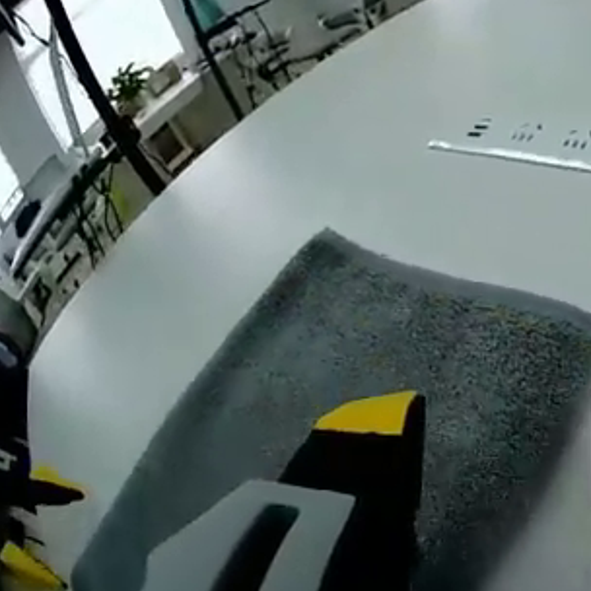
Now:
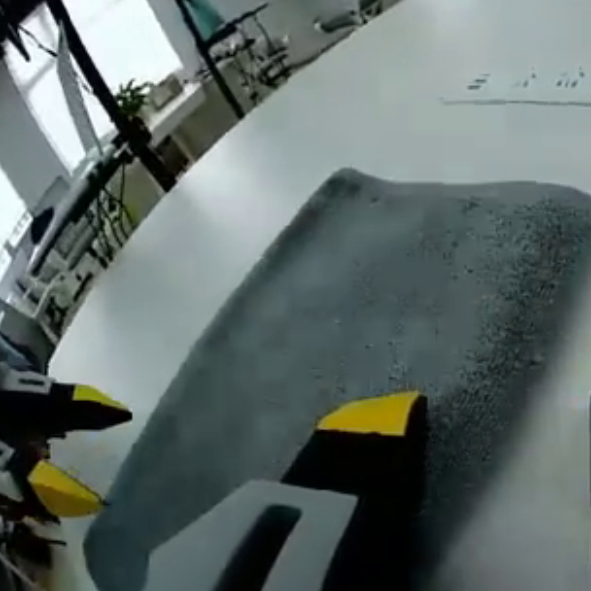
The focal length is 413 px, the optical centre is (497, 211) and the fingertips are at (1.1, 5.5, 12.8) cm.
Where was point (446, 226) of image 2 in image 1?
[433, 333]
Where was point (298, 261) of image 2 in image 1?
[280, 330]
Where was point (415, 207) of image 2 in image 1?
[403, 296]
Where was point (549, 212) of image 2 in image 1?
[549, 340]
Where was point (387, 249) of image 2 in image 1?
[376, 338]
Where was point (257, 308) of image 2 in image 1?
[242, 371]
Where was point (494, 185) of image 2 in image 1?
[490, 288]
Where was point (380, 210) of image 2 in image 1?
[366, 289]
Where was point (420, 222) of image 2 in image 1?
[410, 316]
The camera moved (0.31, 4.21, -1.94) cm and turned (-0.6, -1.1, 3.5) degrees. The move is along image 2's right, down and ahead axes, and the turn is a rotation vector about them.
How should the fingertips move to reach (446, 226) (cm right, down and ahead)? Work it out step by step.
Same point in image 1: (433, 333)
Lens distortion: small
Without the rotation = (433, 333) rotated by (0.6, 1.1, -3.5) degrees = (449, 331)
Shift in y = 331 - 226 = 105 px
Pixels from centre = 331 - 211 = 120 px
Depth = (focal length × move down - pixels from centre × move ahead) / shift = (413 × 4.21 - 120 × (-1.94)) / 105 = (1738.73 - (-232.8)) / 105 = 1971.53 / 105 = 18.8 cm
Right of the camera = (x - centre x) × depth / focal length = (446 - 497) × 18.8 / 413 = -2.3 cm
Down from the camera = (y - centre y) × depth / focal length = (226 - 211) × 18.8 / 413 = 0.7 cm
Offset = (right, down, depth) - fingertips = (-2.3, 0.7, 18.8) - (1.1, 5.5, 12.8) = (-3.4, -4.8, 6.0) cm
If I closed now, would that point be between the fingertips? no
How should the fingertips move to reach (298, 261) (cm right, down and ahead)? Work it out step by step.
Same point in image 1: (280, 330)
Lens distortion: too large to triangulate
Depth ≈ 21.2 cm
Right of the camera ≈ -11.2 cm
Down from the camera ≈ 2.8 cm
Offset = (right, down, depth) - fingertips = (-11.2, 2.8, 21.2) - (1.1, 5.5, 12.8) = (-12.3, -2.7, 8.4) cm
If I closed now, would that point be between the fingertips? no
